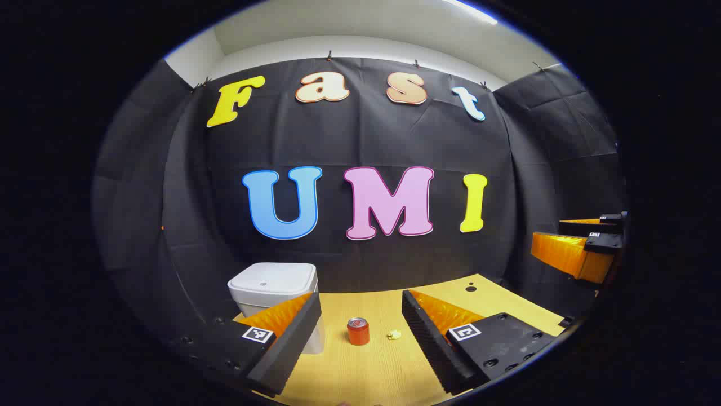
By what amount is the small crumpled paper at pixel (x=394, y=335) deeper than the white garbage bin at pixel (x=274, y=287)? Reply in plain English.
Approximately 11.6 centimeters.
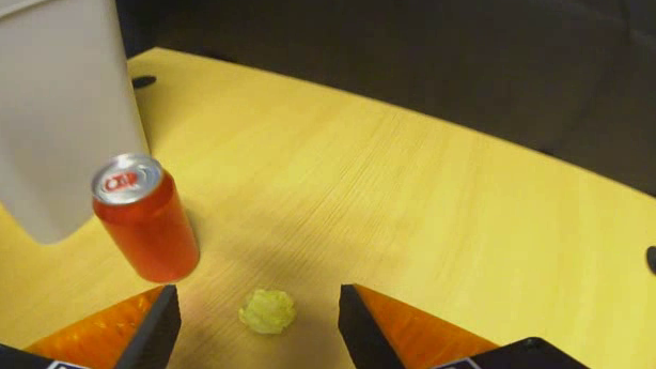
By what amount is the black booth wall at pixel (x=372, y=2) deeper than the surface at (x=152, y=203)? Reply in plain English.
Approximately 19.4 centimeters.
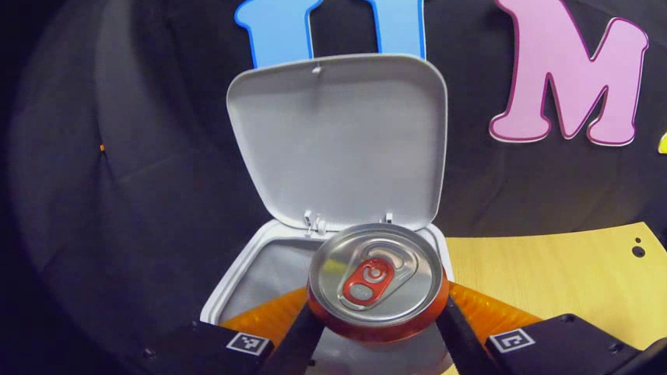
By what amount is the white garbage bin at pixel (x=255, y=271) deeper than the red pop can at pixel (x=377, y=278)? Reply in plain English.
Approximately 16.4 centimeters.
